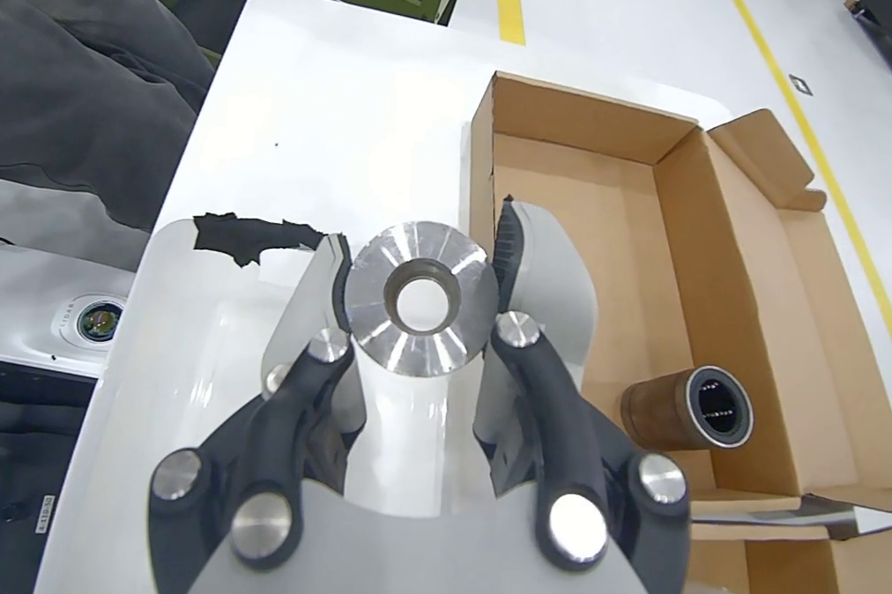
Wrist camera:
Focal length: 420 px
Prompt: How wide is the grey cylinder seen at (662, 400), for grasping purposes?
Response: Approximately 2.0 inches

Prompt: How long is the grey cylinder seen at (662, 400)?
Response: Approximately 3.4 inches

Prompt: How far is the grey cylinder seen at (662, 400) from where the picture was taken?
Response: Approximately 11.1 inches

